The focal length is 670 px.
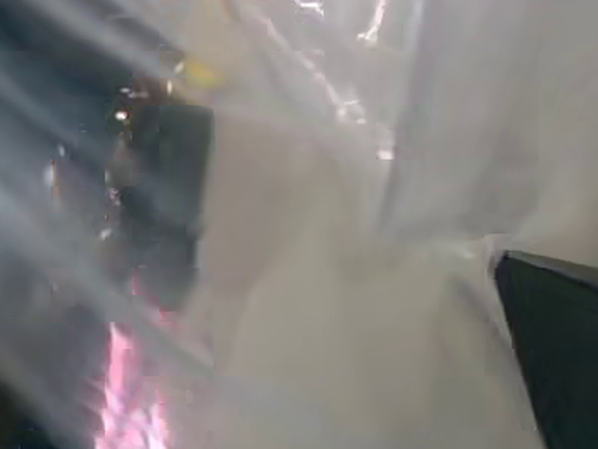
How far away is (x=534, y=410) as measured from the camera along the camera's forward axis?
97 mm

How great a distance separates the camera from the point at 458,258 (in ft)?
0.380

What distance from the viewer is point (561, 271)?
0.090 metres

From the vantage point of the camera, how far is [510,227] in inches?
4.33

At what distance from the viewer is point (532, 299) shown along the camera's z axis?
9.5 cm

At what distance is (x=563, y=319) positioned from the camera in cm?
8.8

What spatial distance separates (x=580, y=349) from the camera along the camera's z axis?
8.4 centimetres
